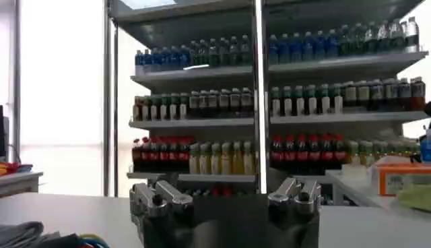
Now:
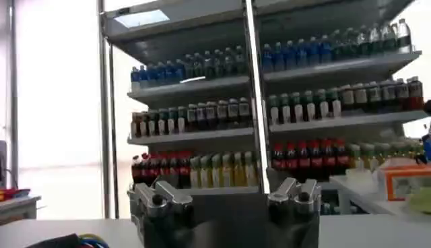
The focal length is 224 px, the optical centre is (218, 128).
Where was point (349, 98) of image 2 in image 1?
[352, 95]
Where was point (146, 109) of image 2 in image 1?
[149, 93]
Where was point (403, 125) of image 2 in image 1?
[403, 124]
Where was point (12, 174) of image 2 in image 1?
[14, 150]
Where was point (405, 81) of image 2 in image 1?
[409, 81]
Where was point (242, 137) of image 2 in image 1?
[242, 127]
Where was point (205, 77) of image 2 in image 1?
[209, 65]
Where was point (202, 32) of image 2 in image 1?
[209, 18]
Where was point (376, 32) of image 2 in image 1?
[384, 29]
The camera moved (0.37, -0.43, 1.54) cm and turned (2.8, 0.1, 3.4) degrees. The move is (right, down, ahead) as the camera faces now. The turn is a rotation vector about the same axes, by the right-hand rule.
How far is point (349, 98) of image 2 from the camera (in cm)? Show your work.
In image 1: (352, 95)
Lens distortion: small
With the camera's turn undone = (352, 95) rotated by (-2.8, -0.1, -3.4) degrees = (349, 98)
Parallax in x = 349 - 349 = 0 px, too small to triangulate
Depth ~ 132.1 cm
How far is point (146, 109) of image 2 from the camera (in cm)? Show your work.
In image 1: (149, 93)
Lens distortion: small
With the camera's turn undone = (149, 93) rotated by (-2.8, -0.1, -3.4) degrees = (147, 108)
Parallax in x = 147 - 146 = 1 px, too small to triangulate
Depth ~ 224.9 cm
